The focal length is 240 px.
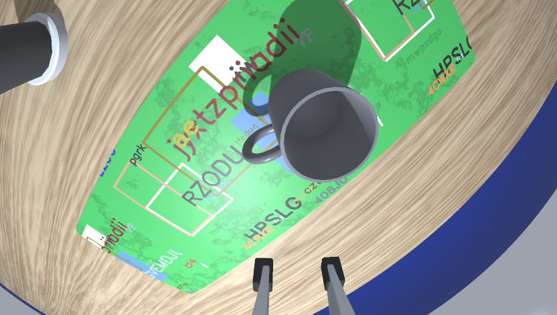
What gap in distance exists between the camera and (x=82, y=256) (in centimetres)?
34.9

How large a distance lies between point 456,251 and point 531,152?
1272mm

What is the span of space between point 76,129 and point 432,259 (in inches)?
99.78

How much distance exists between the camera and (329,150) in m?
0.25

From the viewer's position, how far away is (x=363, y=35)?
0.24 m

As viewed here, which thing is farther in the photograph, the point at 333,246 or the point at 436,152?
the point at 333,246

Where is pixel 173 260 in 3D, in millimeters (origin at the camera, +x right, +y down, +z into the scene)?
(-185, 181, 372)

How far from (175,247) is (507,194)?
9.054 feet

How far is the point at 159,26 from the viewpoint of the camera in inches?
8.04

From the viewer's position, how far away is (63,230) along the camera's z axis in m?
0.31

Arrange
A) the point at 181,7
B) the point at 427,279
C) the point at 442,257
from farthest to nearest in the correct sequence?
the point at 427,279, the point at 442,257, the point at 181,7

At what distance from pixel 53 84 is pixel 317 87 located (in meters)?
0.32

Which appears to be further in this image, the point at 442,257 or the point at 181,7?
the point at 442,257

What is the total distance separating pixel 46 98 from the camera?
207mm

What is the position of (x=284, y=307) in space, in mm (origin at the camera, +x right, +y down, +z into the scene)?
(14, 361, 507)

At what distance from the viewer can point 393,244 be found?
1.450 feet

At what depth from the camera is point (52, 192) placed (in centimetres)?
27.2

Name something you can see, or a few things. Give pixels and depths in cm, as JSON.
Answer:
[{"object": "mug", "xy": [316, 127], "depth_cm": 28.3}]
